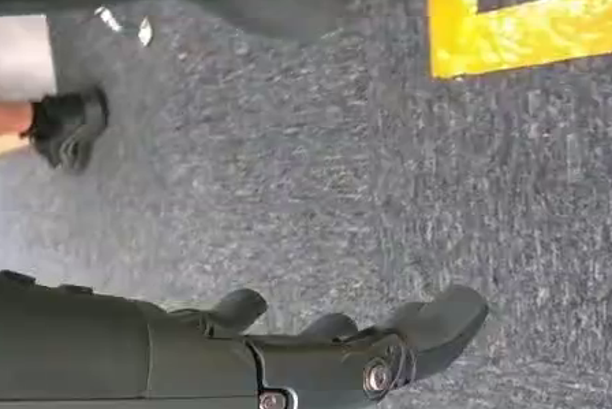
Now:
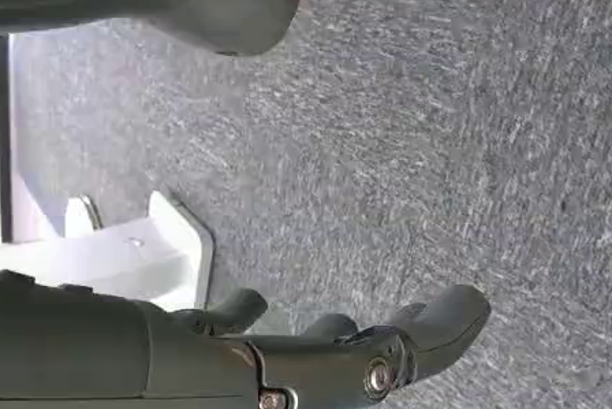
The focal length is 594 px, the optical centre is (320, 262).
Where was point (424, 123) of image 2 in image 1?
[348, 249]
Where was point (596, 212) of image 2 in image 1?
[524, 276]
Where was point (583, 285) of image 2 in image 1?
[541, 344]
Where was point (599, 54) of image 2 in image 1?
[473, 144]
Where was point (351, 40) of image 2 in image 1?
[261, 198]
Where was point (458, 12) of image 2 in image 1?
[345, 147]
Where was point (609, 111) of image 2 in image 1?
[501, 187]
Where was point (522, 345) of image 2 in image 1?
out of view
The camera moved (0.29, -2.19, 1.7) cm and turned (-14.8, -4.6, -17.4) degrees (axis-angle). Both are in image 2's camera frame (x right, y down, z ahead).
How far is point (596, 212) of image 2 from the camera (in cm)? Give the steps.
Same point in image 1: (524, 276)
Lens distortion: small
With the camera's turn undone = (524, 276) rotated by (14.8, 4.6, 17.4) degrees = (591, 192)
Parallax in y = 192 - 212 = -20 px
Pixels from centre = 192 - 262 = -70 px
Depth = (focal length * move down - pixels from centre * move ahead) / parallax = (594 * (-2.19) - (-70) * 1.7) / (-20) = (-1300.86 - (-119)) / (-20) = -1181.86 / (-20) = 59.1 cm
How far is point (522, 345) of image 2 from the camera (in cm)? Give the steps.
Same point in image 1: out of view, so can't triangulate
Depth by eye ~ 67.9 cm
